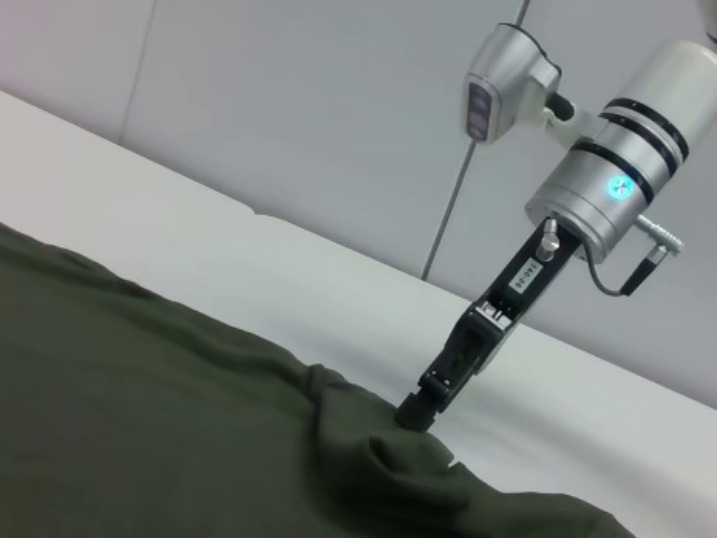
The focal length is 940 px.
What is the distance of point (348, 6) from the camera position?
34.90 inches

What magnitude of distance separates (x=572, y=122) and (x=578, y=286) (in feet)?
1.040

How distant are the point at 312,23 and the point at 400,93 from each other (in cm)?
11.1

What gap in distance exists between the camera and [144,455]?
1.499 feet

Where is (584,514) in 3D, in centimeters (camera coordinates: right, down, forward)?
(12.1, 13.1, 51.2)

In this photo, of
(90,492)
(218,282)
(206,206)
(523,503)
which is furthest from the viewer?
(206,206)

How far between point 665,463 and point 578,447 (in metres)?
0.073

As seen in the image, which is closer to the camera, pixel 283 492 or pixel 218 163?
pixel 283 492

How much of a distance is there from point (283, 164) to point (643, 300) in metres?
0.366

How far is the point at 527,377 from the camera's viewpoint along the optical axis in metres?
0.745

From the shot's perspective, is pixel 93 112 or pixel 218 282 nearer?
pixel 218 282

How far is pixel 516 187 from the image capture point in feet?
2.827

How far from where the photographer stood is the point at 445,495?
1.599 feet

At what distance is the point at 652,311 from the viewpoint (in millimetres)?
841

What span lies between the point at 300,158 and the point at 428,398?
44.5 cm

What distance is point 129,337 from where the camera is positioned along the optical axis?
0.570 metres

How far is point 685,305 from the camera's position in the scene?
0.831m

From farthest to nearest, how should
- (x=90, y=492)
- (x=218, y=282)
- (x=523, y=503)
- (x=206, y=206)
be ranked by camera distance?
(x=206, y=206)
(x=218, y=282)
(x=523, y=503)
(x=90, y=492)

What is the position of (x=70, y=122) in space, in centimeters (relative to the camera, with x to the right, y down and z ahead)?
(-31.4, -15.9, 102.2)

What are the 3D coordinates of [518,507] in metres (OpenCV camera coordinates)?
(0.085, 0.128, 0.509)

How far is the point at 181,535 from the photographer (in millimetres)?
407

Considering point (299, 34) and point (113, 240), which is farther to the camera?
point (299, 34)

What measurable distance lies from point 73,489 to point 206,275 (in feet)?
1.053
